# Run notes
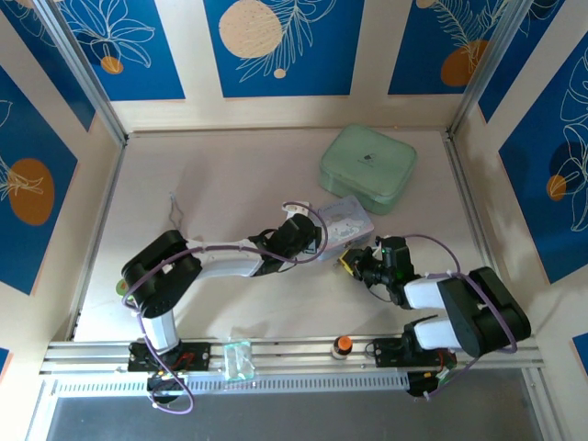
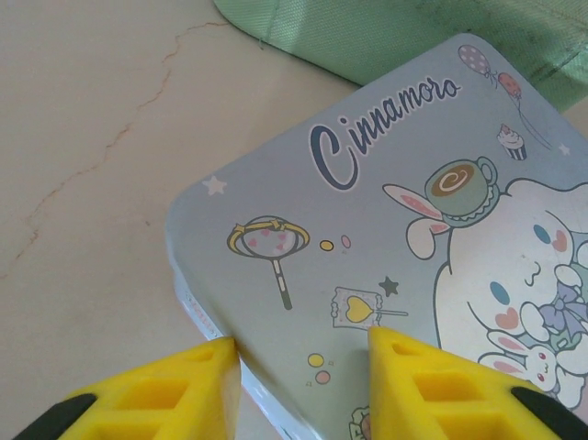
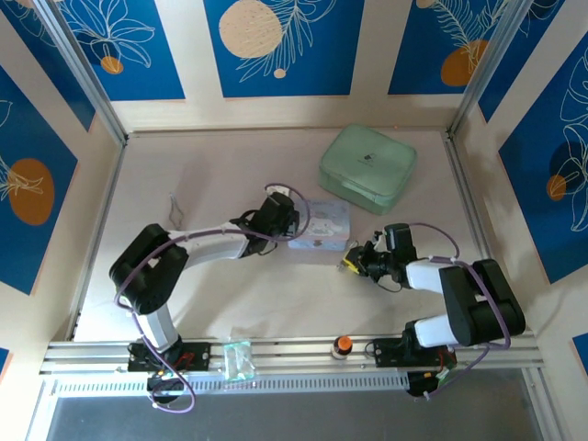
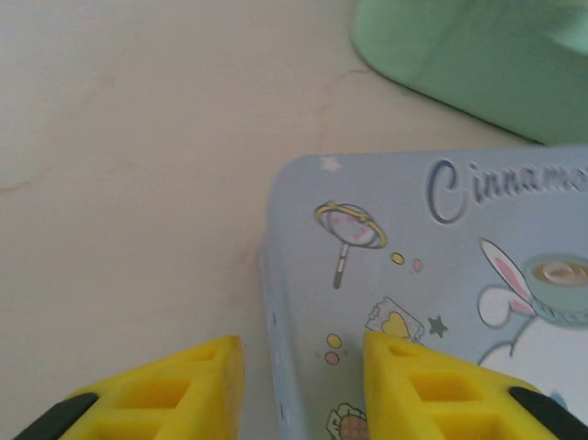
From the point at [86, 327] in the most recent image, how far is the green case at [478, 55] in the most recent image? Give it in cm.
23.4 cm
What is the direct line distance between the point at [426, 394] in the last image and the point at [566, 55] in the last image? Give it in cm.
19.5 cm
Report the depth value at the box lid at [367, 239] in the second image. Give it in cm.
11.2 cm
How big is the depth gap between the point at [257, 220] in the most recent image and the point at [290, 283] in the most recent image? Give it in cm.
6.9 cm
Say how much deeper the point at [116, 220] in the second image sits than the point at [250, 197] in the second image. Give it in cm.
5.0 cm
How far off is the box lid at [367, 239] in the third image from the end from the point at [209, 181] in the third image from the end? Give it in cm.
5.1 cm
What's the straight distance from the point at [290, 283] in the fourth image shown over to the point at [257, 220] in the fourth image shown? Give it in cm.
7.3 cm
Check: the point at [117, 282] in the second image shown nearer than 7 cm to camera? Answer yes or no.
no
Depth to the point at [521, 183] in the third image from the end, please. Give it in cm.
14.3 cm
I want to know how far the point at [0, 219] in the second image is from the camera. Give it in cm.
14.5 cm
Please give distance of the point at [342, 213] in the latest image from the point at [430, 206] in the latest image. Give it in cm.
3.5 cm
